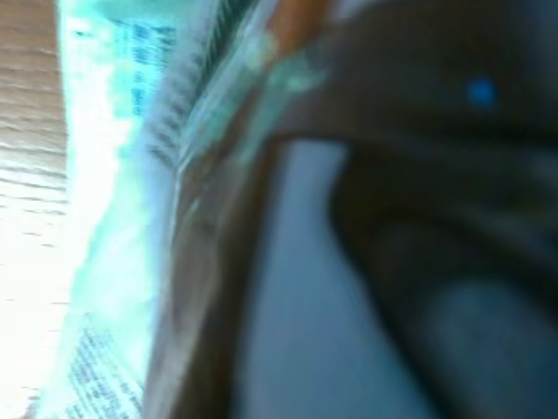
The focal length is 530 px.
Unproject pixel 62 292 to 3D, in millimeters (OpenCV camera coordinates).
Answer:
(-67, 26, 155)

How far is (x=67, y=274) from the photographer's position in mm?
154

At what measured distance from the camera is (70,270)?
0.504 feet

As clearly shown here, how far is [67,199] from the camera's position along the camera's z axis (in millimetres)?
146

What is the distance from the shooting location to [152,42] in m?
0.136

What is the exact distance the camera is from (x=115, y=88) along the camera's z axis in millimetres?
138

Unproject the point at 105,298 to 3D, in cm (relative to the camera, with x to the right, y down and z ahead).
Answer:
(-5.3, 2.7, 15.6)

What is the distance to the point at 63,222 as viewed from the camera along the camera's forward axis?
148mm

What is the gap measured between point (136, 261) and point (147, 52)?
60mm

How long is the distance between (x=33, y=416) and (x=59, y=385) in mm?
16

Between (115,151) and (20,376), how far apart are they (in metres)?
0.083

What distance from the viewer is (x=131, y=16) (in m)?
0.134

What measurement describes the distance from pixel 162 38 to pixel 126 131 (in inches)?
1.07

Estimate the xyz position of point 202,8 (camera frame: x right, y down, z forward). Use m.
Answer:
(-0.020, -0.052, 0.135)

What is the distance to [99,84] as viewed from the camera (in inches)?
5.40

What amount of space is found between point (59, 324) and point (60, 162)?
2.07 inches

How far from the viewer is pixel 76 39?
133mm
